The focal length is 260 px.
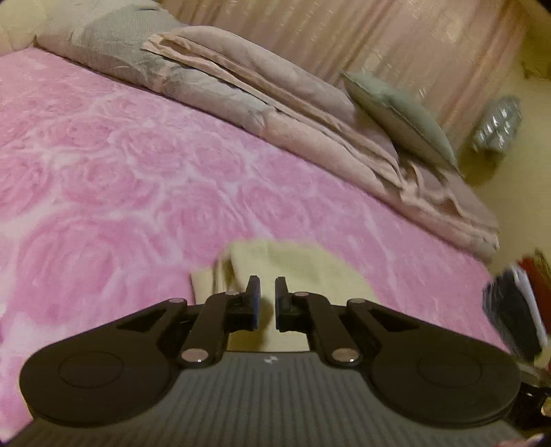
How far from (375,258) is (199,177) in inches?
13.04

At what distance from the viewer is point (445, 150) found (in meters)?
0.65

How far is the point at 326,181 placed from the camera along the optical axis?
0.58 metres

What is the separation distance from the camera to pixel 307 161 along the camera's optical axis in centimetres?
61.7

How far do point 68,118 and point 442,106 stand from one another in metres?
2.16

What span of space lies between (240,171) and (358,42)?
155.6cm

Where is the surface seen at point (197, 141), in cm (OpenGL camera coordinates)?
(-13.7, 13.7, -43.4)

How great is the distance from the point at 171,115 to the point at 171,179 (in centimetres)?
22.6

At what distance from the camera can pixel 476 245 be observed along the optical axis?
0.79m

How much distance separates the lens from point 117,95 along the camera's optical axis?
1.389ft

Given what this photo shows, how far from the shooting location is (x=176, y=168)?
34.7 centimetres

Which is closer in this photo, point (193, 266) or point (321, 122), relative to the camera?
point (193, 266)

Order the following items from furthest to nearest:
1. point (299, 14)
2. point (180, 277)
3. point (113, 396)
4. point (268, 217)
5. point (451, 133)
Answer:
1. point (451, 133)
2. point (299, 14)
3. point (268, 217)
4. point (180, 277)
5. point (113, 396)

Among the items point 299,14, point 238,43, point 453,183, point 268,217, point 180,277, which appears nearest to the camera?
point 180,277

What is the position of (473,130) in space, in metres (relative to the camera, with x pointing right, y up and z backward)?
(1.691, 0.738, -1.563)

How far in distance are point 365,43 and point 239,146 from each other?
1496mm

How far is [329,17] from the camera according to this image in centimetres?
125.3

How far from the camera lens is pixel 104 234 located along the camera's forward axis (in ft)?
0.69

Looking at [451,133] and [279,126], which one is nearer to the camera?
[279,126]

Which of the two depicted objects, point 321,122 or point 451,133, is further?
point 451,133

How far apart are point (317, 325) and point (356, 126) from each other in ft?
2.07

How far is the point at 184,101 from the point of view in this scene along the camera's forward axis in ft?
1.72

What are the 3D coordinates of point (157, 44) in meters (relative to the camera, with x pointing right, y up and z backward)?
(-0.277, 0.415, -0.460)
